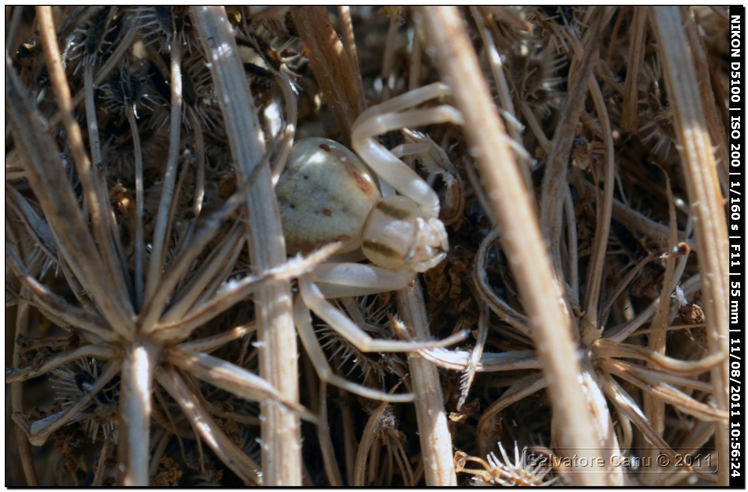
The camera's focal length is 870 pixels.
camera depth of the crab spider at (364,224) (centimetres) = 4.3
